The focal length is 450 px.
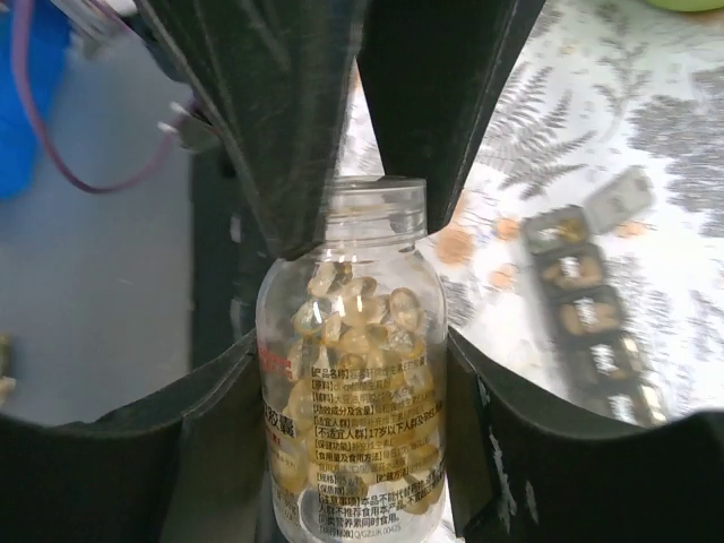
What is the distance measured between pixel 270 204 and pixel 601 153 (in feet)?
0.98

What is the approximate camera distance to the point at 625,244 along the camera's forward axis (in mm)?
284

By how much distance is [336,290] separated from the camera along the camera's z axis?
0.325 feet

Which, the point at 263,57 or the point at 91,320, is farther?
the point at 91,320

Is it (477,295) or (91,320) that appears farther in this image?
(91,320)

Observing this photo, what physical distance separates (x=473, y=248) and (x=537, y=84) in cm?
14.7

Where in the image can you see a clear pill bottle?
(353, 375)

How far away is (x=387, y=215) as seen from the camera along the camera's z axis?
9.7 cm

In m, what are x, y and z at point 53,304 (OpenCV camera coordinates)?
(-0.351, 0.032, 0.500)

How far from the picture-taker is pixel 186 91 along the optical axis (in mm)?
542

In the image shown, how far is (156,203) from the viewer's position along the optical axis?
1.605ft

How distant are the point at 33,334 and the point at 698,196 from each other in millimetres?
634

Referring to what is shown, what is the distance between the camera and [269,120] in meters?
0.08

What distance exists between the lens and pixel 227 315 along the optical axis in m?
0.39

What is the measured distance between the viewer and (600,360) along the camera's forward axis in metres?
0.25

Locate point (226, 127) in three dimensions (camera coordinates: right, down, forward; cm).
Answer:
(-2.7, -2.9, 8.7)

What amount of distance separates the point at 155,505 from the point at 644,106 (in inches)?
14.59

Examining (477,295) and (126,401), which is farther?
(126,401)
